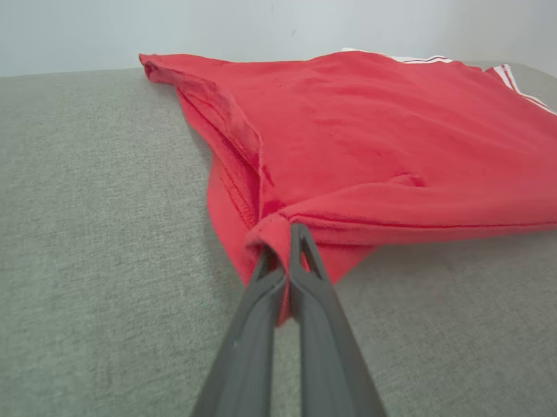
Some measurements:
**Question:** How far is the spot at pixel <455, 120> from where the picture was taken (centimetres)? Digits only.
**Answer:** 28.8

**Question:** Which object lies further away from the lens, the spot at pixel <293, 92> or the spot at pixel <36, 403>?
**Answer:** spot at pixel <293, 92>

**Question:** Can you tell how far the spot at pixel <483, 319> is from the camera (centimetres)? Digits only.
**Answer:** 15.0

**Question:** Next, the distance between the spot at pixel <279, 84> and the spot at pixel <293, 92>. Answer in centimetres. Digits only.
**Answer:** 2.5

**Question:** how far the spot at pixel <483, 319> from the spot at pixel <455, 120>
Answer in centimetres. Digits only.
**Answer:** 20.9

**Question:** depth from camera for the spot at pixel <279, 84>
Answer in centimetres. Digits only.
**Answer:** 30.7

